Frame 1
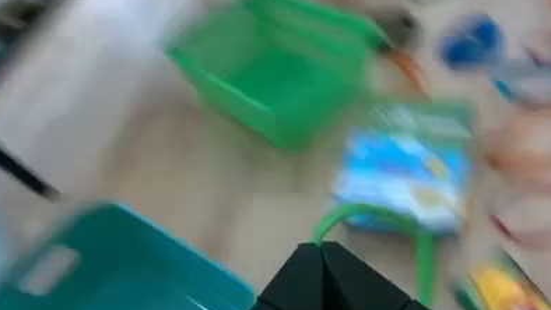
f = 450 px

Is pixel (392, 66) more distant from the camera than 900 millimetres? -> No
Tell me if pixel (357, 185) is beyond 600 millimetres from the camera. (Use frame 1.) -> No
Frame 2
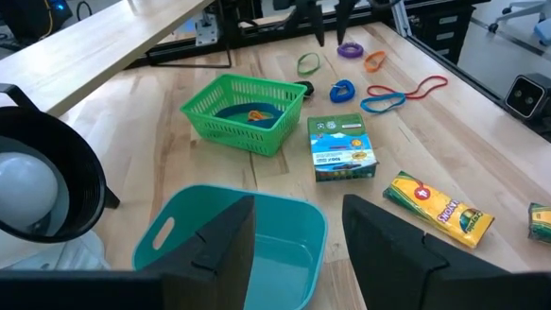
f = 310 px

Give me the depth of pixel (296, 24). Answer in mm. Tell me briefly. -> Roughly 705 millimetres from the viewpoint.
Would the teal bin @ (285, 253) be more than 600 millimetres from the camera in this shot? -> No
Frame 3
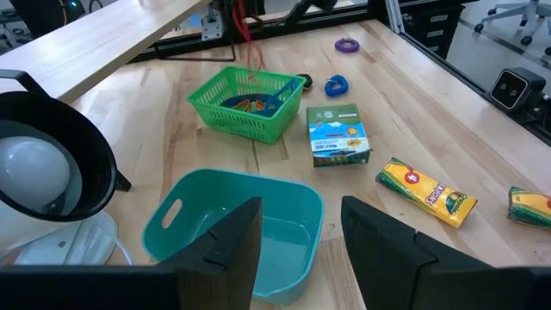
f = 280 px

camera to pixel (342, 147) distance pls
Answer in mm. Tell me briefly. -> Maybe 346 millimetres.
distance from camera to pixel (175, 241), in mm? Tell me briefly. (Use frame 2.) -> Close to 300 millimetres.
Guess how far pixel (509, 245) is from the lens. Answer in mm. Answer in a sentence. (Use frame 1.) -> The depth is 253 millimetres.
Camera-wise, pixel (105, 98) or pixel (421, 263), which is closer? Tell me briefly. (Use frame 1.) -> pixel (421, 263)
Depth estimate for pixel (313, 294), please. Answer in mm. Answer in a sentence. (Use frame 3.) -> The camera is 252 millimetres from pixel (313, 294).
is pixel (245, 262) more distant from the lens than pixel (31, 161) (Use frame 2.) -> No
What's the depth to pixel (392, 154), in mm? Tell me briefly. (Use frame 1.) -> Somewhere near 284 millimetres.
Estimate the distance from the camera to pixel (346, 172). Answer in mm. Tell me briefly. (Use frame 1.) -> About 283 millimetres from the camera.
